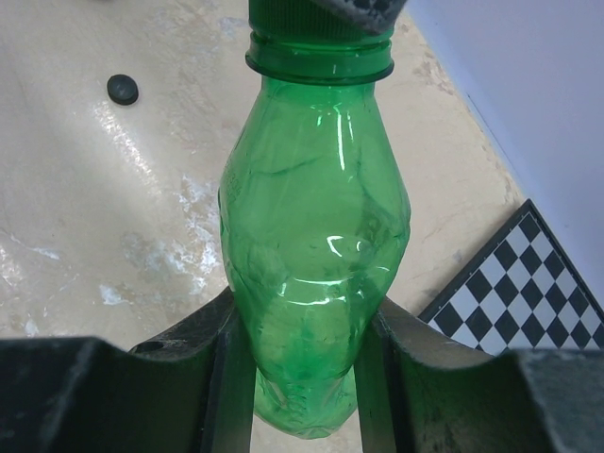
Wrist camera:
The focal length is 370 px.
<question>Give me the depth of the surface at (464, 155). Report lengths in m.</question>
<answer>approximately 0.562 metres</answer>
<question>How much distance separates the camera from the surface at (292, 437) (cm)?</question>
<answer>approximately 39.9 centimetres</answer>
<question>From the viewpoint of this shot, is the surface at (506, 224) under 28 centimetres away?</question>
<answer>no</answer>
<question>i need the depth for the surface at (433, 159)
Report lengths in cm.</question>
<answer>approximately 53.7 centimetres</answer>
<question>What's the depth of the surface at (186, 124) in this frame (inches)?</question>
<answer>approximately 16.4 inches</answer>
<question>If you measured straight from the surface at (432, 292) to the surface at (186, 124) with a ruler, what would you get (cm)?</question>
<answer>approximately 37.4 centimetres</answer>
